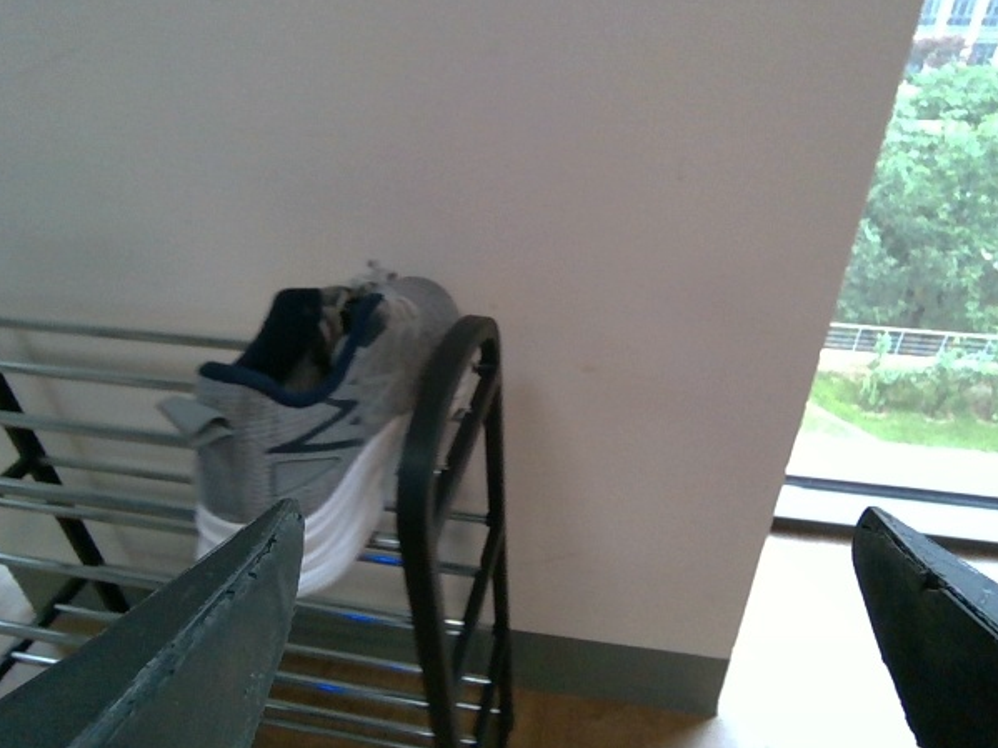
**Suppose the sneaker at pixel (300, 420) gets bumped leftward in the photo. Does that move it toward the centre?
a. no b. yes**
a.

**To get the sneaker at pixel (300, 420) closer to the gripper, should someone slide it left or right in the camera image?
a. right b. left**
a.

